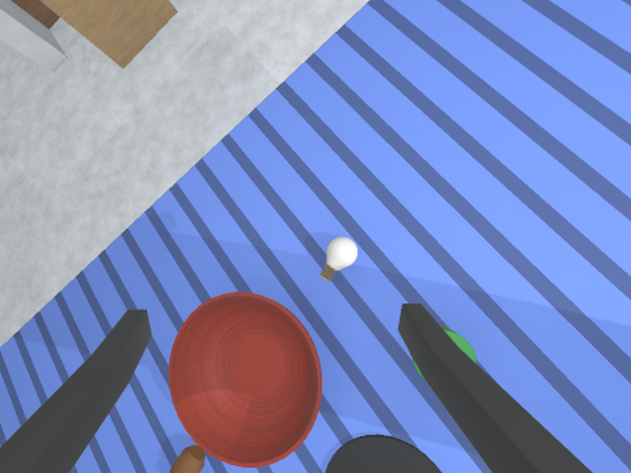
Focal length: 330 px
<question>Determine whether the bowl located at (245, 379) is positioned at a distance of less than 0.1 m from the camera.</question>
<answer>no</answer>
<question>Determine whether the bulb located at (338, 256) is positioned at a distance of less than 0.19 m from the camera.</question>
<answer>no</answer>
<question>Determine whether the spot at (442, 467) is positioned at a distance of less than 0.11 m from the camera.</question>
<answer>no</answer>
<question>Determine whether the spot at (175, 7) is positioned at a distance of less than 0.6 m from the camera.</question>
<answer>no</answer>
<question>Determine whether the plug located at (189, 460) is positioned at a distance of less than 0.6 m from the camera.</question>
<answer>yes</answer>
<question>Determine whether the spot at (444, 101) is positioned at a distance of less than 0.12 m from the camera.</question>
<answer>no</answer>
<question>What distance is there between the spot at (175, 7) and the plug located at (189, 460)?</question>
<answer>1.535 m</answer>
